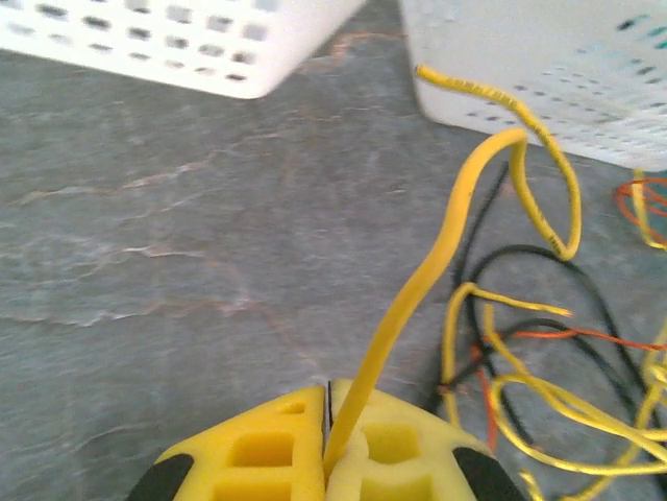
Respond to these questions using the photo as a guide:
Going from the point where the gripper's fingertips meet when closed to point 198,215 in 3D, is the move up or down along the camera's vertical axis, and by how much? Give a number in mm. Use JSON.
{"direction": "up", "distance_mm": 47}

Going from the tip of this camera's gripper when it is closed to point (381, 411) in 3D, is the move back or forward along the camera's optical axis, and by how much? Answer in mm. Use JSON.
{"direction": "back", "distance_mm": 18}

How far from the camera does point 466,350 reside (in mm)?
168

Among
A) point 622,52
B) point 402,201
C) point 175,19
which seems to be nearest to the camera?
point 175,19

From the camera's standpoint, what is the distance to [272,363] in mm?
136

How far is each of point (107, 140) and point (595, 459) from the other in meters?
0.23

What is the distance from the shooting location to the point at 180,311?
130mm

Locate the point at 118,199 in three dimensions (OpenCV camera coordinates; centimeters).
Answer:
(-7.0, -1.7, 13.5)

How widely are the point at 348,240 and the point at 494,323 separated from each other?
2.96 inches

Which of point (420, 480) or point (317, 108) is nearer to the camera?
point (420, 480)

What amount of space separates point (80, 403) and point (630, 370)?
0.24 meters

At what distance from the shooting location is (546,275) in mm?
204

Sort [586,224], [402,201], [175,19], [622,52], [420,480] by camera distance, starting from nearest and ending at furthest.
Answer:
[420,480] < [175,19] < [622,52] < [402,201] < [586,224]

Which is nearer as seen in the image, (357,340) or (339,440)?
(339,440)

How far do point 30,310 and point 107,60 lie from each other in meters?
0.08

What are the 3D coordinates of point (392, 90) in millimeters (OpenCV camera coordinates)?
(33, -82, 208)

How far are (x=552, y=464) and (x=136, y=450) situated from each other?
155 mm

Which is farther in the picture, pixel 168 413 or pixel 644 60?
pixel 644 60

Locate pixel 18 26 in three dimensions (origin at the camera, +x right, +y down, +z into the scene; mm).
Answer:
(-91, -66, 119)

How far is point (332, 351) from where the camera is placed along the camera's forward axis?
145 mm

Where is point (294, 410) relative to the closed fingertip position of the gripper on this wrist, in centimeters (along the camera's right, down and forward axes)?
(-0.8, -0.4, -1.5)

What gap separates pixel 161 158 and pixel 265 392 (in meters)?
0.09

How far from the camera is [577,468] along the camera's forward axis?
16.5 cm

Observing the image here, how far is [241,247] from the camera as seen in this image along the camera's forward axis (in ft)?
0.48

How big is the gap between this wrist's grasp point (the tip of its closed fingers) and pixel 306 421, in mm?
22

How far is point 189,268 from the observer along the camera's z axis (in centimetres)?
13.6

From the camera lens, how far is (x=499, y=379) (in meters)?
0.17
